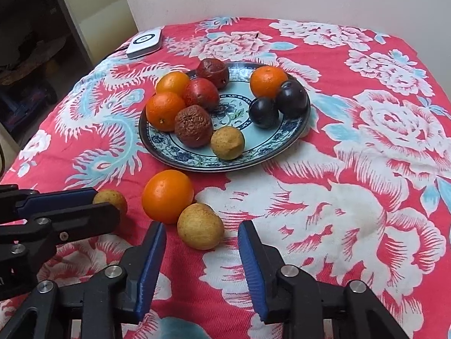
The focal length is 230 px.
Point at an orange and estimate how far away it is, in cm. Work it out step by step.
Pixel: (167, 195)
Endpoints: (149, 217), (184, 174)
Size in the image = sqrt((184 - 149)^2 + (217 - 174)^2) = 55 px
Actual size: about 3.4 cm
Depth = focal length * actual size / size in the image = 230 * 3.4 / 55 = 14.2 cm
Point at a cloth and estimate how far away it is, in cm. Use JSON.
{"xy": [383, 196], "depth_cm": 12.2}
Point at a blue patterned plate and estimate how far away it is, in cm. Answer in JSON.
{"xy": [262, 143], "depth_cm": 17.0}
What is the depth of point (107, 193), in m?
0.141
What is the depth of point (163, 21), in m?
0.423
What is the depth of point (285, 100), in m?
0.160
